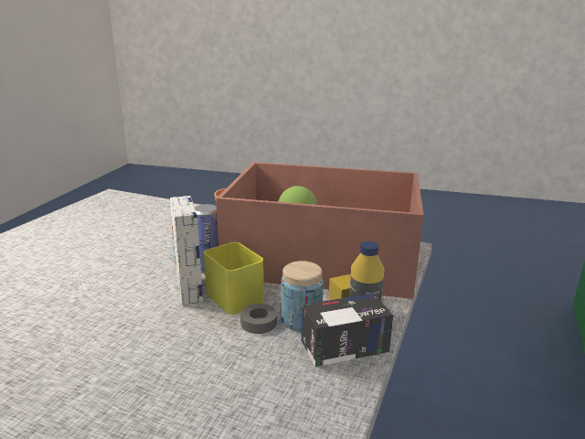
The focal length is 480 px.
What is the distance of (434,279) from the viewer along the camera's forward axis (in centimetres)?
253.1

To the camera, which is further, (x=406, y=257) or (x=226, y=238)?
(x=226, y=238)

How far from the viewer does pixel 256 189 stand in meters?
1.161

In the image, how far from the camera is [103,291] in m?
0.919

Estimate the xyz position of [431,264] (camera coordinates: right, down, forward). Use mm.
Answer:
(775, 252, 2683)

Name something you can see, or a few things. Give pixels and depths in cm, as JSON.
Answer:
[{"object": "jar", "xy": [300, 291], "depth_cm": 77.4}, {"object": "box", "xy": [345, 328], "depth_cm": 71.5}]

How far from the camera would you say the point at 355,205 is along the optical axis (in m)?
1.127

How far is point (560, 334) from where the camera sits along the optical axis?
82.53 inches

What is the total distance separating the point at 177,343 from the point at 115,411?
6.07 inches

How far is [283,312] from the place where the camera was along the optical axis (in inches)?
31.85

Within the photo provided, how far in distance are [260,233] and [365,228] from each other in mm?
197

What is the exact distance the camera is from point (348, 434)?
60.7 cm

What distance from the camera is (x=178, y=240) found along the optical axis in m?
0.826

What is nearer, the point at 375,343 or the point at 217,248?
the point at 375,343

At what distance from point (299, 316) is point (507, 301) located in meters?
1.875

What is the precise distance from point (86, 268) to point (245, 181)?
1.242ft

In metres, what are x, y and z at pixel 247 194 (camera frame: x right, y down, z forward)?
(-0.102, -0.057, 1.088)

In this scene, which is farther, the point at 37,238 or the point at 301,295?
the point at 37,238
